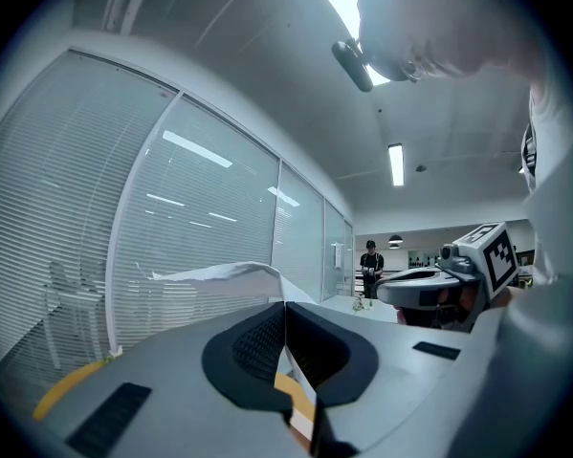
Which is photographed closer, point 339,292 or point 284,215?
point 284,215

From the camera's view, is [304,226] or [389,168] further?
[389,168]

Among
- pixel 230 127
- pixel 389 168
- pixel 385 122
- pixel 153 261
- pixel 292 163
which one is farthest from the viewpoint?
pixel 389 168

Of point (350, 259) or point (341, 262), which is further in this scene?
point (350, 259)

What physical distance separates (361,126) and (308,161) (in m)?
1.350

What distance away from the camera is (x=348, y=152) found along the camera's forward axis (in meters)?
2.941

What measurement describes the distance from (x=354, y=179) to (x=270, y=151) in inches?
123.01

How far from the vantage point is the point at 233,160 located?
1124mm

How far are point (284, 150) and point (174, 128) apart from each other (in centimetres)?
127.5

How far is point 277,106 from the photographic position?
1.762m

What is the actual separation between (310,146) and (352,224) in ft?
8.540

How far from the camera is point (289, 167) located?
1760 millimetres

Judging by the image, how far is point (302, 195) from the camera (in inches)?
76.09

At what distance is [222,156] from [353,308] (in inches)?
86.86

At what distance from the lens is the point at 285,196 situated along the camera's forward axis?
63.97 inches

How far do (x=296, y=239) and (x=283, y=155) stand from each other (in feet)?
3.451

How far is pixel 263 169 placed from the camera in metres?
1.391

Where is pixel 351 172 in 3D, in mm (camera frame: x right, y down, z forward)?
(1723, -1504, 3549)

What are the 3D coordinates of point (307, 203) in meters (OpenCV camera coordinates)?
(0.296, -0.365, 2.013)

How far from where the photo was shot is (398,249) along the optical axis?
6.735 meters

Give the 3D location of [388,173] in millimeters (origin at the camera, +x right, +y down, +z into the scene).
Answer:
(2734, -1501, 3315)

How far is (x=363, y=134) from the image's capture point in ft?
7.945

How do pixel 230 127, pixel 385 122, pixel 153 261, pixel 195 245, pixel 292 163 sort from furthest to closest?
1. pixel 385 122
2. pixel 292 163
3. pixel 230 127
4. pixel 195 245
5. pixel 153 261
